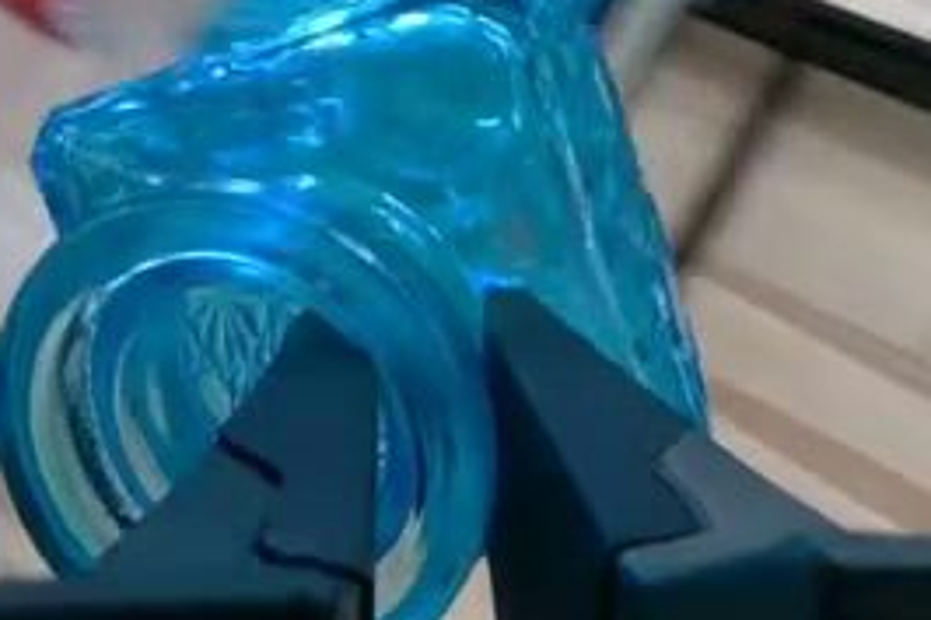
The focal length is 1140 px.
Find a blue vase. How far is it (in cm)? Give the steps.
Pixel: (369, 166)
Edges: (4, 463), (656, 219)
Apparent span = sqrt((656 - 4)**2 + (463 - 219)**2) = 696 px
Real span ~ 7.3 cm
Depth = focal length * real span / apparent span = 1140 * 7.3 / 696 = 12.0 cm
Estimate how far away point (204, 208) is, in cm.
10.3
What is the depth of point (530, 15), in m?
0.119
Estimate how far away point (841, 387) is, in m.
0.416
